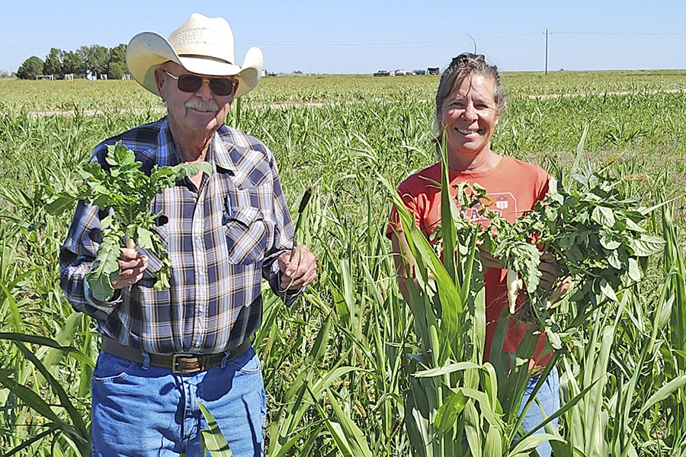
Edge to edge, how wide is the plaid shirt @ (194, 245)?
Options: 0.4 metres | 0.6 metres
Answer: 0.6 metres
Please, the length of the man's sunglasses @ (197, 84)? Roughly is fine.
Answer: 0.2 metres
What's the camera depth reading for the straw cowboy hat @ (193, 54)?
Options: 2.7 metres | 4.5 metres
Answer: 2.7 metres
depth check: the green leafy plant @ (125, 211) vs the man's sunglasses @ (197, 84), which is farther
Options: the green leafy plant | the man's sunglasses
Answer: the man's sunglasses
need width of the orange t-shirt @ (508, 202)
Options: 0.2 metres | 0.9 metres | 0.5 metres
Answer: 0.5 metres
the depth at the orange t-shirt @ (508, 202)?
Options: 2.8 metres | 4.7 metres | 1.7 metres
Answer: 2.8 metres
